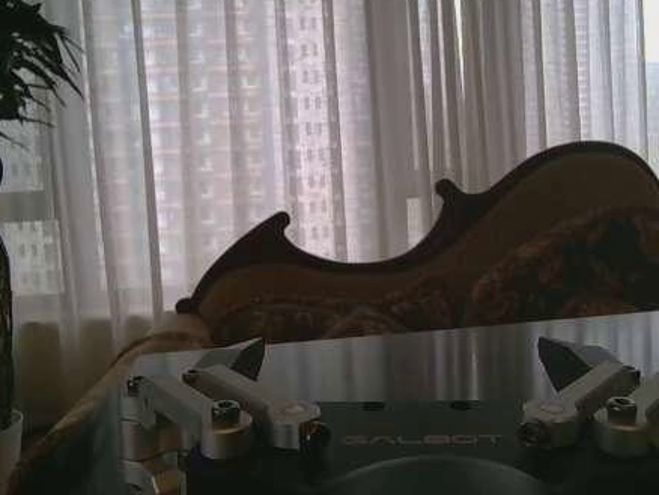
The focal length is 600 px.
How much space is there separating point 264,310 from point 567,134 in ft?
5.474

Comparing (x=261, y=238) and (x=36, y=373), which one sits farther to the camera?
(x=36, y=373)

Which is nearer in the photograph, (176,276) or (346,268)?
(346,268)

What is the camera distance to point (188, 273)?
249.8 centimetres

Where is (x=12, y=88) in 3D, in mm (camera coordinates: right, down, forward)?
(-941, -477, 1801)

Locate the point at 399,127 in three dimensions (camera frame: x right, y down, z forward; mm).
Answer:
(301, -520, 2516)

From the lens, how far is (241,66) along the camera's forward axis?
243.8cm

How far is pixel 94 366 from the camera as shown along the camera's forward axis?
2.530 metres

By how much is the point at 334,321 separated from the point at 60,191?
4.632 ft

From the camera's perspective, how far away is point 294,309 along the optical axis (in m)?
1.722

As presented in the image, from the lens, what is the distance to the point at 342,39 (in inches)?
96.71

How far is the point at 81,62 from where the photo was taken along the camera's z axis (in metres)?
2.403

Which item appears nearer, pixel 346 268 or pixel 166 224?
pixel 346 268

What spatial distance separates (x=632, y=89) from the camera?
258.8 centimetres

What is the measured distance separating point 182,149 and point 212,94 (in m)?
0.260

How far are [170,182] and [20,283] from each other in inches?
29.03

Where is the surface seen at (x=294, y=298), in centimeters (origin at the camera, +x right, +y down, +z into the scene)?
(-10.1, 14.7, 175.8)

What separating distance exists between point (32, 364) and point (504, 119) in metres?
2.251

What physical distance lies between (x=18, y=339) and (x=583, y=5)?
9.235 ft

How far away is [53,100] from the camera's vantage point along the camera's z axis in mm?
2418

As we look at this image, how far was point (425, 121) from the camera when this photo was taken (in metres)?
2.525
